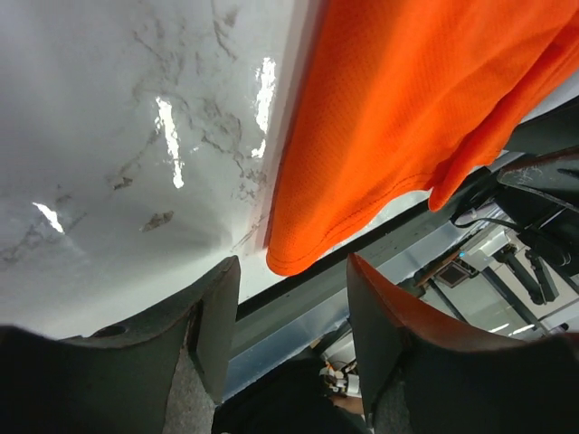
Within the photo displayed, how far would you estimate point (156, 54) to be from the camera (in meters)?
0.069

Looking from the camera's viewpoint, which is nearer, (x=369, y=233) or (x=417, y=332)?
(x=417, y=332)

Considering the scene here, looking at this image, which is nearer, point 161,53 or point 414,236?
point 161,53

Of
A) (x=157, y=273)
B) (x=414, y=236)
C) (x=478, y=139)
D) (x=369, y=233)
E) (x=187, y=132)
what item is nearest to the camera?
(x=187, y=132)

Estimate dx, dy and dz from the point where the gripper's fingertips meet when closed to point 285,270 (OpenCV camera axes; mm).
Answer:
(-3, 7, 26)

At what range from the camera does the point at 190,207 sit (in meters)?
0.117

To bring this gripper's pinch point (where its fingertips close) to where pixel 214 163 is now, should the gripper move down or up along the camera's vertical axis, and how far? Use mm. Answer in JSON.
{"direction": "up", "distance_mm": 35}

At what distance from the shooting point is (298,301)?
33.8cm

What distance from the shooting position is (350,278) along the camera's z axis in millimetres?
134

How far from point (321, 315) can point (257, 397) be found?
57.1 centimetres

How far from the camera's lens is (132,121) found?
0.078 meters

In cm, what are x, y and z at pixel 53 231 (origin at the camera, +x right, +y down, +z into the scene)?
(-6.1, 0.3, 9.0)

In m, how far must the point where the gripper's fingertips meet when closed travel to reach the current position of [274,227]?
0.017

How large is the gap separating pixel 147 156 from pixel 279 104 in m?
0.039

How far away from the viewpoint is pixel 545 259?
441 millimetres

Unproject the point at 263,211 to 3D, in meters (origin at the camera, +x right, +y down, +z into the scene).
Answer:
(-0.013, -0.003, 0.152)

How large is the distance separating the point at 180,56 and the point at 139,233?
0.200ft

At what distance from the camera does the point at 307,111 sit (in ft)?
0.344

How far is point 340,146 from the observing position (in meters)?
0.117

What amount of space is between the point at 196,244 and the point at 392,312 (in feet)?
0.271

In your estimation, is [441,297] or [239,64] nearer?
[239,64]

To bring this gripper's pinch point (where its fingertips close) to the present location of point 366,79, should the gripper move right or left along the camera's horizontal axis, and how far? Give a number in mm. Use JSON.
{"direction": "right", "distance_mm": 21}

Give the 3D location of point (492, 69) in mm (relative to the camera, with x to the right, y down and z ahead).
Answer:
(83, -63, 147)

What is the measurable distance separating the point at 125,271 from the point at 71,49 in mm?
84

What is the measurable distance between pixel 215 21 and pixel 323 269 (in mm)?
254

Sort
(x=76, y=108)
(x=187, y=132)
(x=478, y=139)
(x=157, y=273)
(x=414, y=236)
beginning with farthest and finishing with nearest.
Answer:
(x=414, y=236) → (x=478, y=139) → (x=157, y=273) → (x=187, y=132) → (x=76, y=108)

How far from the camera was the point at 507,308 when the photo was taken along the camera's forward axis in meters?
4.272
